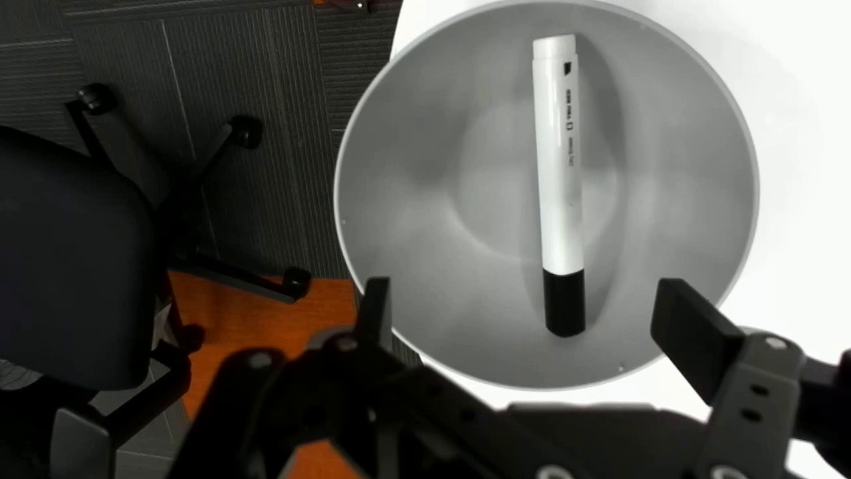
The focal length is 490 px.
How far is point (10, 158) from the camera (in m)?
0.707
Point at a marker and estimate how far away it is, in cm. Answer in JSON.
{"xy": [556, 60], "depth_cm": 20.0}
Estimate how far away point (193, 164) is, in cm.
104.4
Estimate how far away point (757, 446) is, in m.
0.076
